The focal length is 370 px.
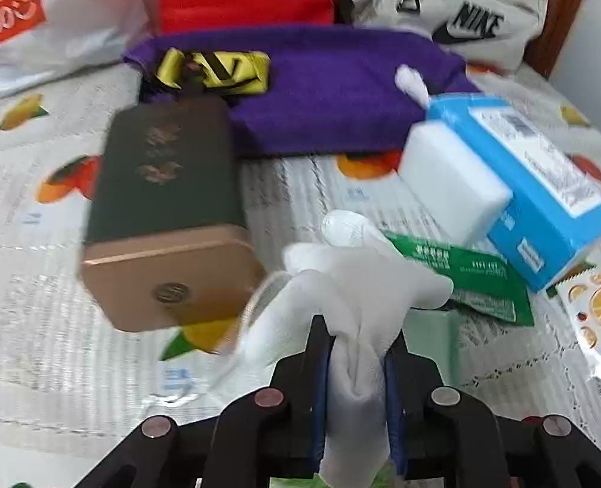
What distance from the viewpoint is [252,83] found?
31.6 centimetres

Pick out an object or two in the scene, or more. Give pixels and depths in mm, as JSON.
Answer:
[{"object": "purple towel", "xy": [335, 99], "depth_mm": 333}, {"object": "white sponge block", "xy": [450, 183], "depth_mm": 221}, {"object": "white glove", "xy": [353, 314], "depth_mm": 108}, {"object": "dark green tin", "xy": [162, 201], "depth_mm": 156}]

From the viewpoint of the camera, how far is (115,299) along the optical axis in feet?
0.508

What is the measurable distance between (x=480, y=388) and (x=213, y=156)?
0.613 feet

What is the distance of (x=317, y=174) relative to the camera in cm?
26.9

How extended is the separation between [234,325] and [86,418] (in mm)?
96

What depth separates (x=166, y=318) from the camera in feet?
0.578

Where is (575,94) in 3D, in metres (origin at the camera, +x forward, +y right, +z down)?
(0.555, 0.560, -0.314)

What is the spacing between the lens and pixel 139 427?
70 mm

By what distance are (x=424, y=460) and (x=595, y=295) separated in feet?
0.642

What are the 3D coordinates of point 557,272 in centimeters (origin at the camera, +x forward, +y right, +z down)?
(18.7, 15.8, 1.9)

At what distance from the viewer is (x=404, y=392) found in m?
0.079

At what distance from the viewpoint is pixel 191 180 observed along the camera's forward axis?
16.5 cm

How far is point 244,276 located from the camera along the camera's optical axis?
0.549ft

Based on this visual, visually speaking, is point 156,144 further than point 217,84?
No

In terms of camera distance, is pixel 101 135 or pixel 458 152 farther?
pixel 101 135

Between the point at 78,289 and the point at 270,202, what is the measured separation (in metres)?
0.139

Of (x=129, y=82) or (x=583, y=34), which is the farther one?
(x=583, y=34)
